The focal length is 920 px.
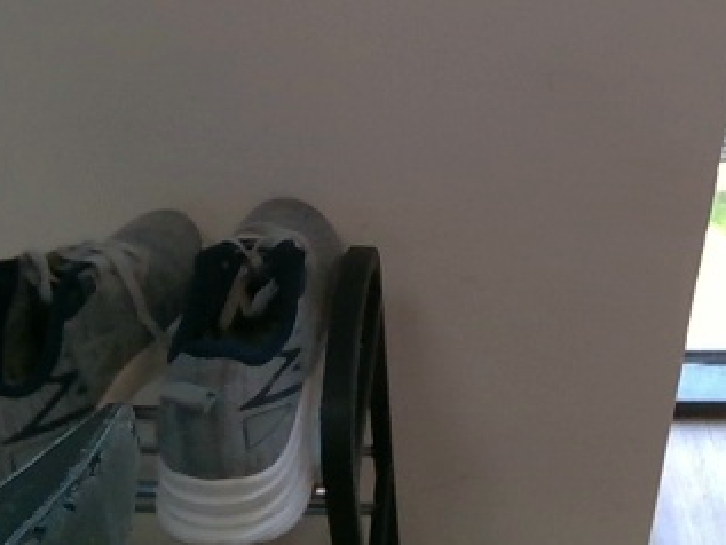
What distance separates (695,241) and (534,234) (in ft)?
0.38

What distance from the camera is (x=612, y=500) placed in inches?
32.17

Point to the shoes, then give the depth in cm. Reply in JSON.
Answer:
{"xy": [243, 369], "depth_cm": 45.4}

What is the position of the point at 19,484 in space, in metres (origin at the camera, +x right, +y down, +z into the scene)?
(-0.032, 0.019, 0.088)

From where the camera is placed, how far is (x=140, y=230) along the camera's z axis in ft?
1.98

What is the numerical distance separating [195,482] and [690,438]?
893 mm

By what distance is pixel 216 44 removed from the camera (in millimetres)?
572

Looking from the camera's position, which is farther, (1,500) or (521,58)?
(521,58)

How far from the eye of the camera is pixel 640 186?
606mm

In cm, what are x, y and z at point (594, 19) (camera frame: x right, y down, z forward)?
(14.1, -15.5, 54.0)

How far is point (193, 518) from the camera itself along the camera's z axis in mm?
472

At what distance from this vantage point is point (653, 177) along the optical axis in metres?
0.60

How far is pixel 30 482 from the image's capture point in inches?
3.48

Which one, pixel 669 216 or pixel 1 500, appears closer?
pixel 1 500

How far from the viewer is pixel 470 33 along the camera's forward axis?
552mm

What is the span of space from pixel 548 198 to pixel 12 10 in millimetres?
361

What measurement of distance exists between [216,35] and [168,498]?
0.906 feet
